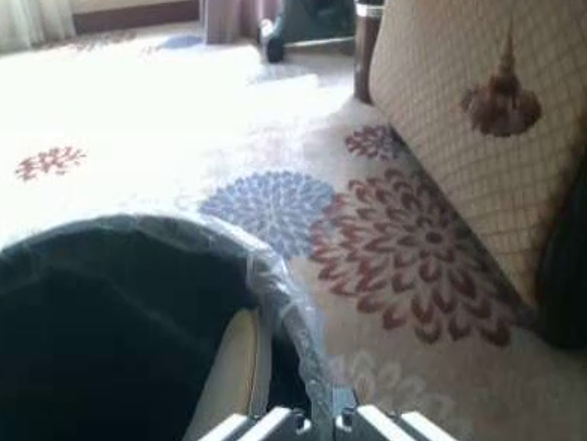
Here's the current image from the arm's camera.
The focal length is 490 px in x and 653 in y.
the spot at pixel <452, 342> depth value = 0.861m
depth of the spot at pixel <361, 372> = 0.819m
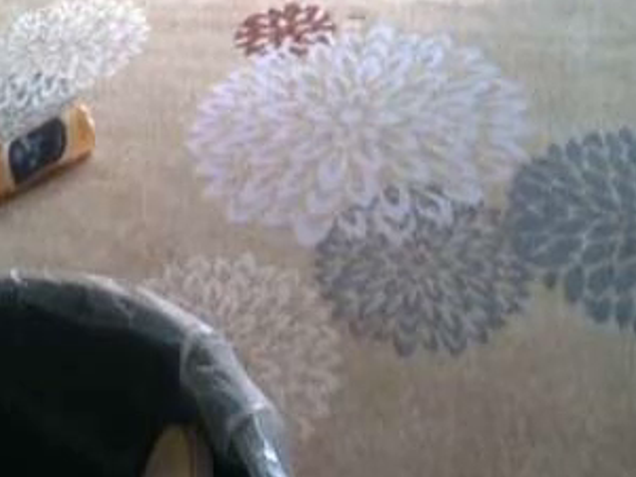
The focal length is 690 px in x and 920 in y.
the spot at pixel <508, 193> depth value = 1.048m
depth of the spot at pixel <167, 157> = 1.184m
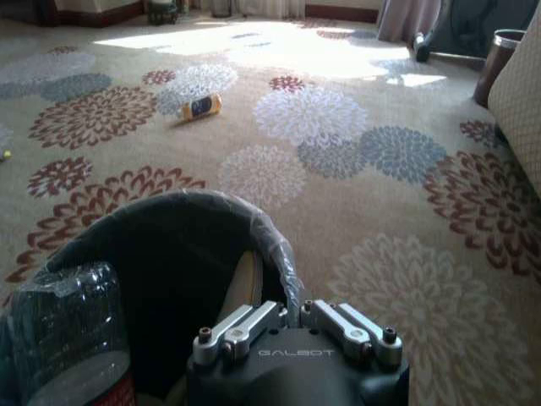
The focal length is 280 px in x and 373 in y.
the bottle at <72, 338> depth value = 0.187m
depth of the spot at pixel <211, 249> = 0.234m
